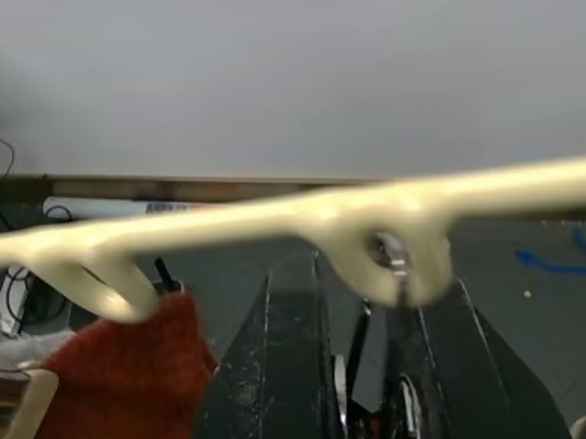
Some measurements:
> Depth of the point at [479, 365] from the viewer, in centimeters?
6.9 cm
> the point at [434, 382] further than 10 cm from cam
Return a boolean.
false
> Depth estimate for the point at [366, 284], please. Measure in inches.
3.1 in
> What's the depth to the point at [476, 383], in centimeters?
6.7 cm
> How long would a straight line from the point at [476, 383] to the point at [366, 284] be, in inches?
0.8 in
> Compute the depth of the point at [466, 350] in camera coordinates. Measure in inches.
2.8 in
